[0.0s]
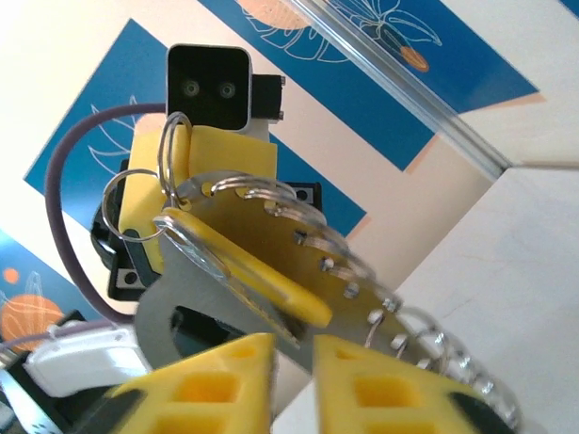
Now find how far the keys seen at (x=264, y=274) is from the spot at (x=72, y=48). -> 0.870 m
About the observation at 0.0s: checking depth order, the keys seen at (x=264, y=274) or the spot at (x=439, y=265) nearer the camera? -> the keys seen at (x=264, y=274)
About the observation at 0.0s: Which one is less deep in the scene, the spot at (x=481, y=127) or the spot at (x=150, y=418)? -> the spot at (x=150, y=418)
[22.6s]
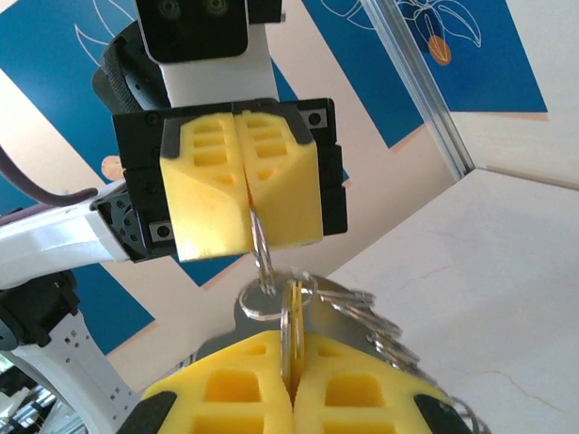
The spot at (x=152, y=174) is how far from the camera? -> 0.165 m
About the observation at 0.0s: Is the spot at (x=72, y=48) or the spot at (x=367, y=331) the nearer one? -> the spot at (x=367, y=331)
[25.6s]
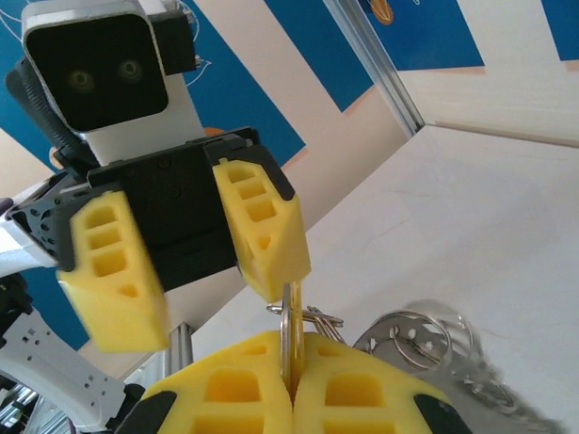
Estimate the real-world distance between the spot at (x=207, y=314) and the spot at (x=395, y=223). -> 0.510 m
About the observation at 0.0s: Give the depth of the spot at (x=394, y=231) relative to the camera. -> 0.772 m
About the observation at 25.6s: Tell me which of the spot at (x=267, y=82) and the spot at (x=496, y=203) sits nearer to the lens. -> the spot at (x=496, y=203)
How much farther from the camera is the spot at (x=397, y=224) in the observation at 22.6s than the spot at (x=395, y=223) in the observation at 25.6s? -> 0.224 m
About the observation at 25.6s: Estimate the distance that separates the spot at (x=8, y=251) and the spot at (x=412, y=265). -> 0.492 m
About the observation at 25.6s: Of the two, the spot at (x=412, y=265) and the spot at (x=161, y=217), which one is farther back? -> the spot at (x=412, y=265)
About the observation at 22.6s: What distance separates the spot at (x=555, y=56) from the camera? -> 0.479 m
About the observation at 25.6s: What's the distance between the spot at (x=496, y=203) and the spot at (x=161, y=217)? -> 0.516 m
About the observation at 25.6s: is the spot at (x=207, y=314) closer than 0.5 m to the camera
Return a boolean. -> false
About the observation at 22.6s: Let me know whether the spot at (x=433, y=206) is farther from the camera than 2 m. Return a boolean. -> false
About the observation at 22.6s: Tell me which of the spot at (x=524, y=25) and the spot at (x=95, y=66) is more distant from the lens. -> the spot at (x=95, y=66)
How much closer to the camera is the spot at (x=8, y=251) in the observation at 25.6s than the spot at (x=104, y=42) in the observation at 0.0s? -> 0.456 m
